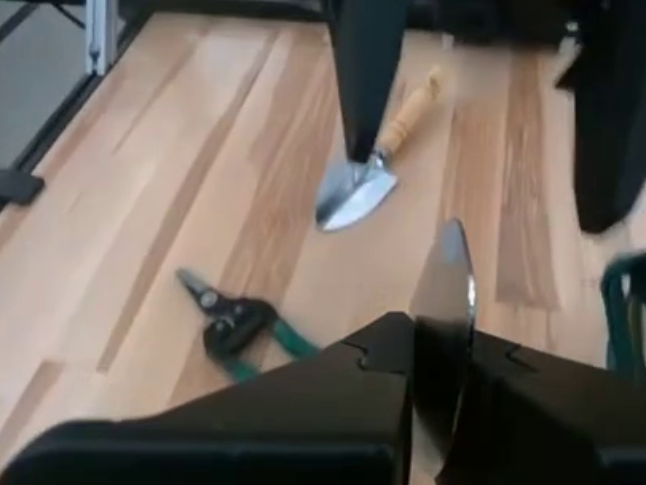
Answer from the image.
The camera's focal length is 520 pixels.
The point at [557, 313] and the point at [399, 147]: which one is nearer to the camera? the point at [557, 313]
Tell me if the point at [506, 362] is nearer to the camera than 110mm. yes
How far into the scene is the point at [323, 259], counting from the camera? around 349mm
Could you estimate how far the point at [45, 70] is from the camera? around 1948mm
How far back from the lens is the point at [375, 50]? around 104mm
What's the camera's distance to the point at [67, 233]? around 385mm
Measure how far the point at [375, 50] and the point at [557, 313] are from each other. around 254mm
